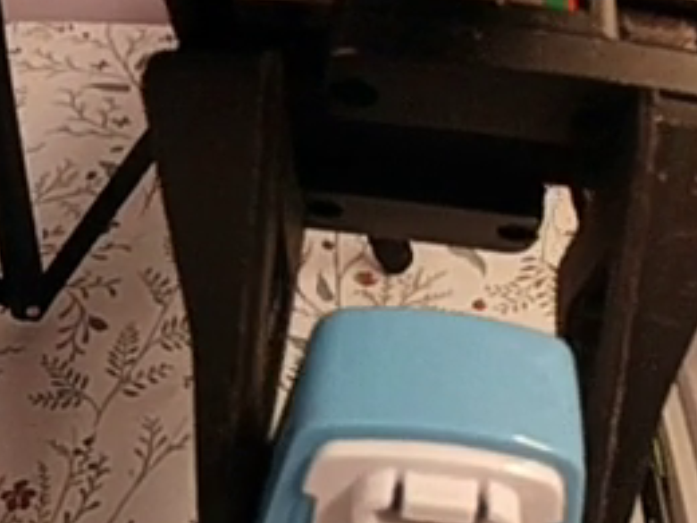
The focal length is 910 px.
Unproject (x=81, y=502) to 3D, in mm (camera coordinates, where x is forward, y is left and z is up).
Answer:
(330, 102, -92)

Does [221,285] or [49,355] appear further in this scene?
[49,355]

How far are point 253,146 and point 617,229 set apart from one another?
0.057 m

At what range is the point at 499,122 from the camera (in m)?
0.150

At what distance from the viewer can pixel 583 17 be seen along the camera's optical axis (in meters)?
0.141

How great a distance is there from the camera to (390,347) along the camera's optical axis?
122 mm

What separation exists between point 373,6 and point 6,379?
0.296 meters

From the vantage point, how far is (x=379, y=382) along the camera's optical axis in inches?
4.62

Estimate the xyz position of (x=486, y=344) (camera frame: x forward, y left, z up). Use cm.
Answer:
(12.4, -1.9, -1.1)

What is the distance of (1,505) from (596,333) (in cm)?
25.9

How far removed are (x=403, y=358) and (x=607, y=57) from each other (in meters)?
0.058

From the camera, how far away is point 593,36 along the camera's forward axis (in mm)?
139

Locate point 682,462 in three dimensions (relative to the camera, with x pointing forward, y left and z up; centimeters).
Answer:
(36.9, -14.5, -8.3)

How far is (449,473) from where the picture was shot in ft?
0.362

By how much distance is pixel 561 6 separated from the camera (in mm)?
142

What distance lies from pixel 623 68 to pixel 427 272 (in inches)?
12.72

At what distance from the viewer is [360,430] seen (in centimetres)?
11.2

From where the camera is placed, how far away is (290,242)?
0.554 ft

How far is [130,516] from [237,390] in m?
0.219
